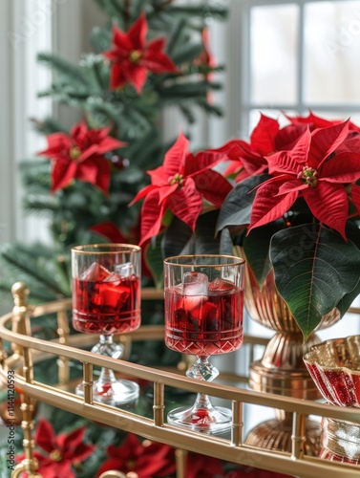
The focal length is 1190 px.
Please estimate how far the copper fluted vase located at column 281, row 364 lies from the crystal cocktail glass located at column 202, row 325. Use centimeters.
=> 17.2 centimeters
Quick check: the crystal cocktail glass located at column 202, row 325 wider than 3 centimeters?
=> Yes
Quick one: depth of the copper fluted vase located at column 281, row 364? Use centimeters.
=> 121.4 centimeters
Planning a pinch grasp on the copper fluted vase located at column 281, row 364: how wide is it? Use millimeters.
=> 102 millimeters
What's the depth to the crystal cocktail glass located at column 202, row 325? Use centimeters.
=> 107.2 centimeters
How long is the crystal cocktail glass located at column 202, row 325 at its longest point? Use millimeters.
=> 159 millimeters
